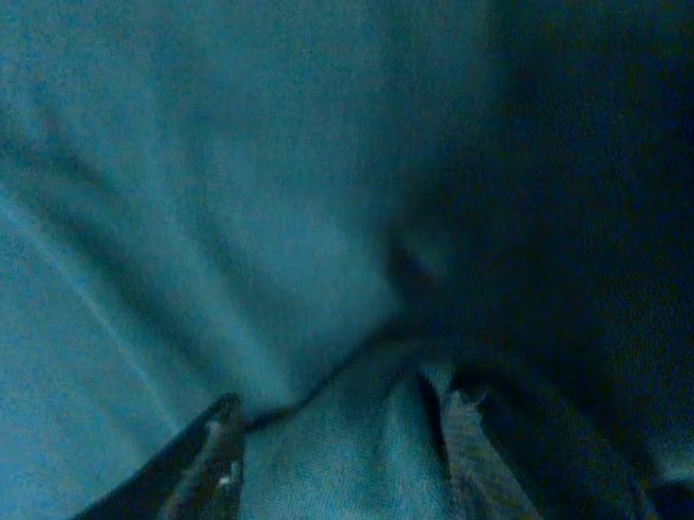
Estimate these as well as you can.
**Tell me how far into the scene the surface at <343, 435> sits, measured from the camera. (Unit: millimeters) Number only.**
153

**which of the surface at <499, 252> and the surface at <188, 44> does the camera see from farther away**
surface at <188, 44>

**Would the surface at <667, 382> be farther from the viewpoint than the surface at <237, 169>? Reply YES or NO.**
NO

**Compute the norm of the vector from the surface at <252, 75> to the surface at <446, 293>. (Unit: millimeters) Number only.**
100

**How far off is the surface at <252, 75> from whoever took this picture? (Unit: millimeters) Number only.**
163

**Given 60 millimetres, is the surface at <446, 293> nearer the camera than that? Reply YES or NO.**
NO

